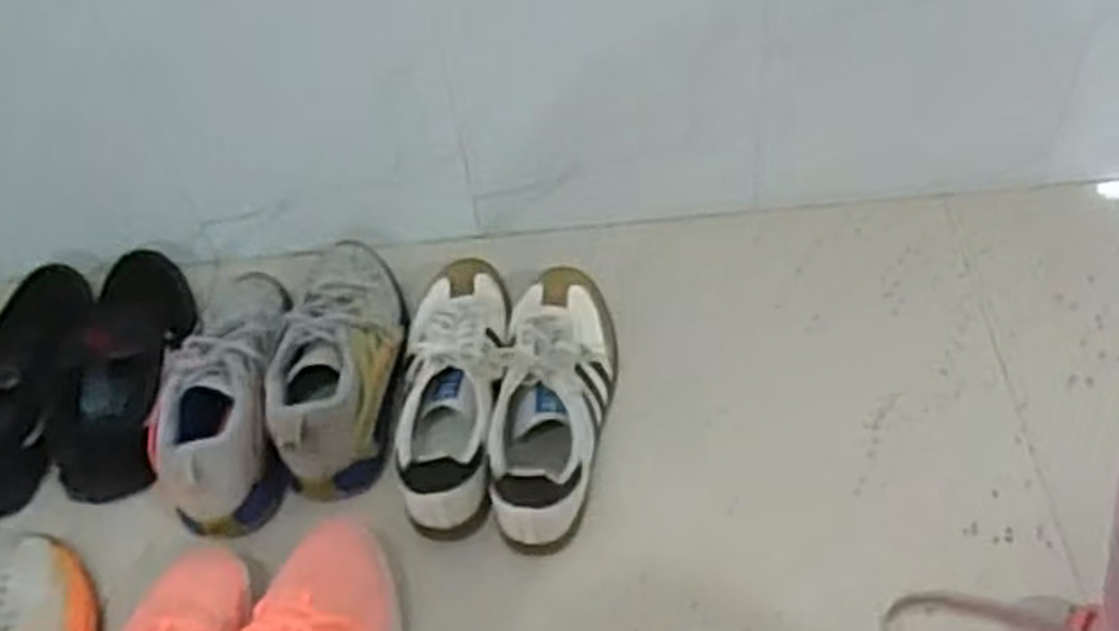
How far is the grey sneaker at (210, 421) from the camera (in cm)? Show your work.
Edge pixels: (225, 280), (222, 537)
Actual size across the view ≈ 25.0 cm
Apparent size = √((225 − 222)² + (537 − 280)²) = 257 px
Focal length ≈ 1070 px
Depth = focal length × actual size / apparent size = 1070 × 25.0 / 257 = 104.1 cm
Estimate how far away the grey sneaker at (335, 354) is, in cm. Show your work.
Edge pixels: (354, 240), (312, 497)
Actual size across the view ≈ 25.6 cm
Apparent size = √((354 − 312)² + (497 − 240)²) = 260 px
Depth = focal length × actual size / apparent size = 1070 × 25.6 / 260 = 105.4 cm
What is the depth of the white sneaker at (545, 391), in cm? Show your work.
Edge pixels: (578, 268), (527, 548)
Actual size across the view ≈ 26.8 cm
Apparent size = √((578 − 527)² + (548 − 268)²) = 285 px
Depth = focal length × actual size / apparent size = 1070 × 26.8 / 285 = 100.6 cm
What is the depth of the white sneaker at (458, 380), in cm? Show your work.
Edge pixels: (466, 258), (431, 536)
Actual size across the view ≈ 26.9 cm
Apparent size = √((466 − 431)² + (536 − 258)²) = 280 px
Depth = focal length × actual size / apparent size = 1070 × 26.9 / 280 = 102.8 cm
